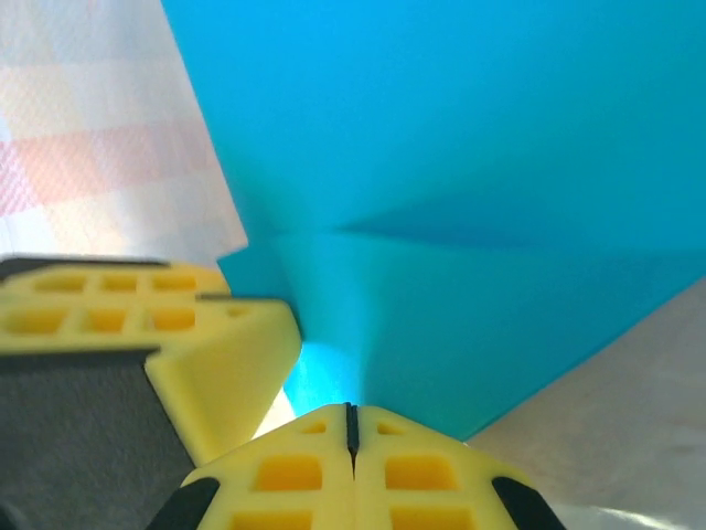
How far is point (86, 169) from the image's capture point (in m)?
0.184

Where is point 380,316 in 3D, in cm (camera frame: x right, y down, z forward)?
(0.6, 1.0, 8.5)

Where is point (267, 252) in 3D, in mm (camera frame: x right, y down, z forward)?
(-19, -3, 103)

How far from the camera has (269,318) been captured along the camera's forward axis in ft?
0.316

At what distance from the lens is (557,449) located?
7.2 centimetres

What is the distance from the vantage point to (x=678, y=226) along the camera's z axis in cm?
4.9

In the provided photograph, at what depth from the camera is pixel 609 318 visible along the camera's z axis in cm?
5.8

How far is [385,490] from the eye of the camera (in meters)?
0.061

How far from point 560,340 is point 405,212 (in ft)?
0.103

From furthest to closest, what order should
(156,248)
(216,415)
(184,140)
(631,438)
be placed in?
(156,248) → (184,140) → (216,415) → (631,438)

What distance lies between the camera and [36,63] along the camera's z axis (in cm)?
17.9

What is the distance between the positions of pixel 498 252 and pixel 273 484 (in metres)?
0.052

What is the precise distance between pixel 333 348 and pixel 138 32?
0.323ft

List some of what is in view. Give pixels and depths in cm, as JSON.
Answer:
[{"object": "sheet", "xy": [496, 133], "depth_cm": 5.9}]

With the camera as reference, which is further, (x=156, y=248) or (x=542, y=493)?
(x=156, y=248)

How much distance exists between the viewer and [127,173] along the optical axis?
0.506 ft

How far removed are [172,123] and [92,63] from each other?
0.050 meters

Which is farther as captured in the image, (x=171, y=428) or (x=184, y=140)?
(x=184, y=140)
